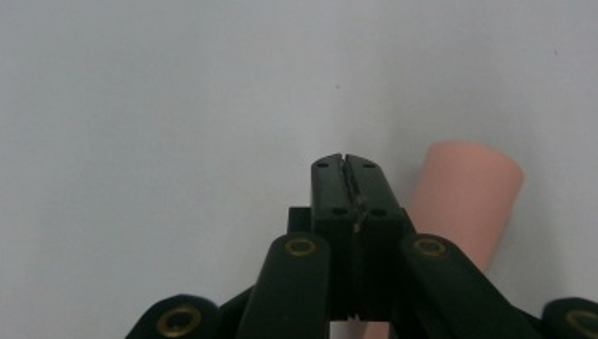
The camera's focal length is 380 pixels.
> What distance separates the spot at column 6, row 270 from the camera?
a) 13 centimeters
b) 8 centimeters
a)
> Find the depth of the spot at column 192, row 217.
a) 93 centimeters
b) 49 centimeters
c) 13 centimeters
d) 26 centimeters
c)
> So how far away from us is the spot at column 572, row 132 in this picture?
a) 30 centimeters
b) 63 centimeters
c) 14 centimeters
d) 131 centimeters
c)
